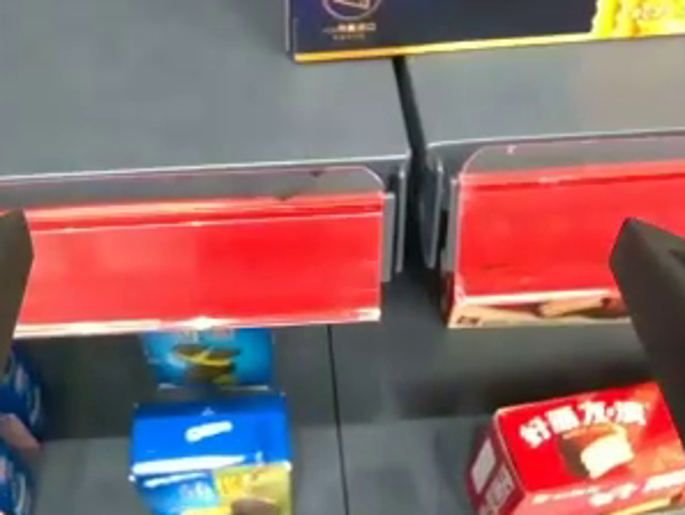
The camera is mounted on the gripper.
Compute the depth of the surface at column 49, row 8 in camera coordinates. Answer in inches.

I'd say 9.5 inches.

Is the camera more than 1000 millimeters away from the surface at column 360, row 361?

no

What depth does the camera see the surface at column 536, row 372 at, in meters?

Around 0.616 meters.

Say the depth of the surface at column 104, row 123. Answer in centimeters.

The surface at column 104, row 123 sits about 21.3 centimeters away.

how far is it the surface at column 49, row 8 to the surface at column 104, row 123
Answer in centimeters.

6.0 centimeters or so.

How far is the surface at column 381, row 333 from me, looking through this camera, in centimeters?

63.0 centimeters from the camera.

